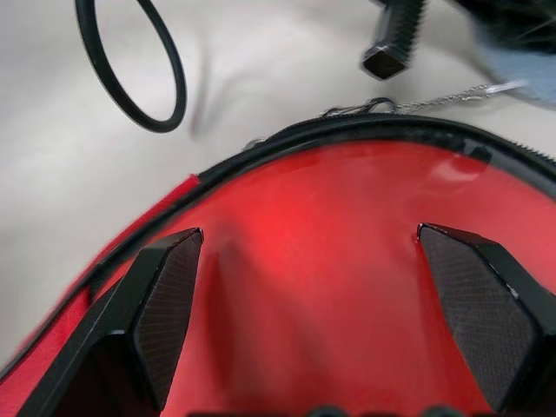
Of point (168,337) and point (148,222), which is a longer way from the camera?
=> Point (148,222)
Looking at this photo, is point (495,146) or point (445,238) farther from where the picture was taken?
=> Point (495,146)
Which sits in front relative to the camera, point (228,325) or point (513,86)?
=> Point (228,325)
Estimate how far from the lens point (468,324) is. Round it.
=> 3 inches
